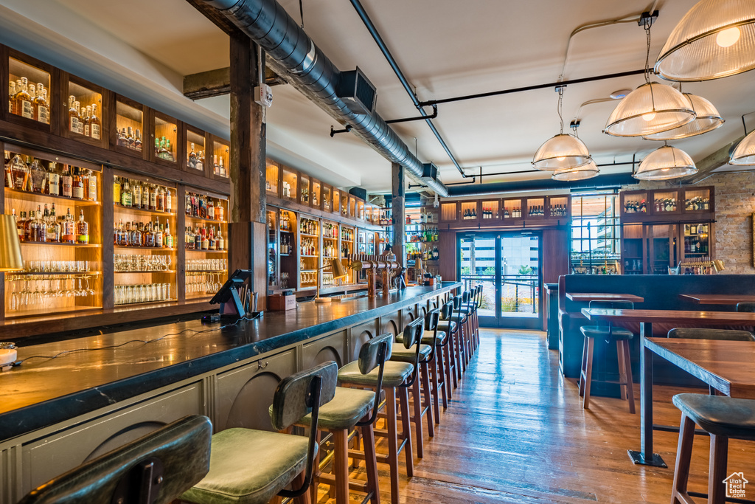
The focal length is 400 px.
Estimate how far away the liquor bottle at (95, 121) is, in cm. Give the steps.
Endpoints: (94, 103), (95, 138)
True span: about 31.3 cm
Apparent span = sqrt((95 - 94)^2 + (138 - 103)^2) = 35 px
Distance = focal length * true span / apparent span = 400 * 31.3 / 35 = 357.7 cm
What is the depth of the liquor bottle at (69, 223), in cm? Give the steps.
Endpoints: (68, 208), (69, 242)
True span: about 30.3 cm
Apparent span = sqrt((69 - 68)^2 + (242 - 208)^2) = 34 px
Distance = focal length * true span / apparent span = 400 * 30.3 / 34 = 356.5 cm
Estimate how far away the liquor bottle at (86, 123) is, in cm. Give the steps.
Endpoints: (86, 106), (86, 135)
True span: about 26.4 cm
Apparent span = 135 - 106 = 29 px
Distance = focal length * true span / apparent span = 400 * 26.4 / 29 = 364.1 cm
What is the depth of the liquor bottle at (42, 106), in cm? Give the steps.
Endpoints: (42, 83), (42, 122)
True span: about 30.9 cm
Apparent span = 122 - 83 = 39 px
Distance = focal length * true span / apparent span = 400 * 30.9 / 39 = 316.9 cm
